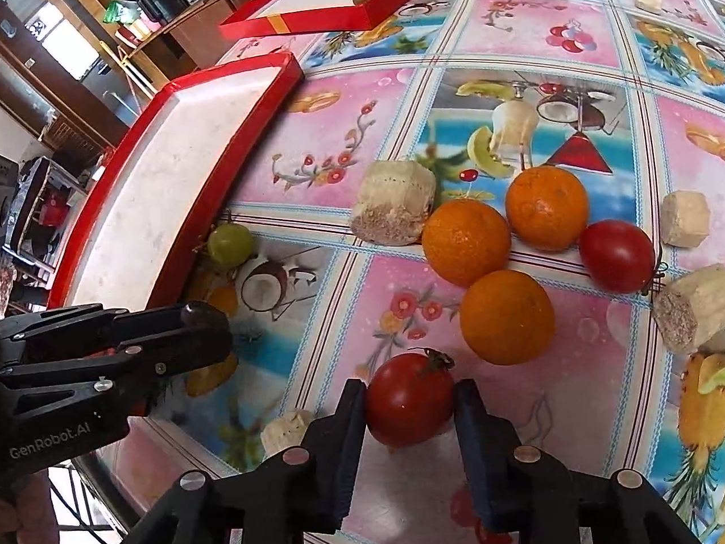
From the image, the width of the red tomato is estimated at 0.03 m.
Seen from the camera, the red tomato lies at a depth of 0.10 m.
